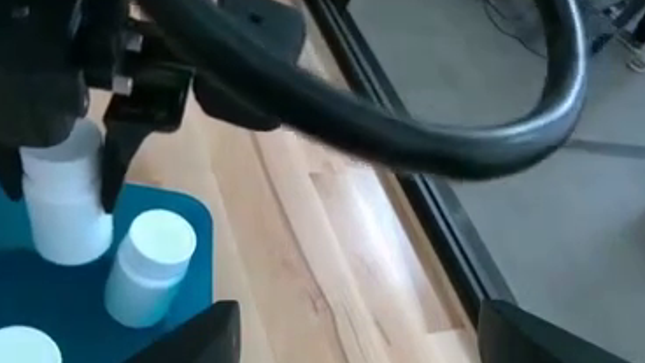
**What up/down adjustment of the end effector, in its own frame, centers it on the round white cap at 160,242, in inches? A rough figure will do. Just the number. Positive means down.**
2

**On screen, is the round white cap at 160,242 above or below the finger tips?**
above

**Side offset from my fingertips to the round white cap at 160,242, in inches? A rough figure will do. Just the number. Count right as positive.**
-4

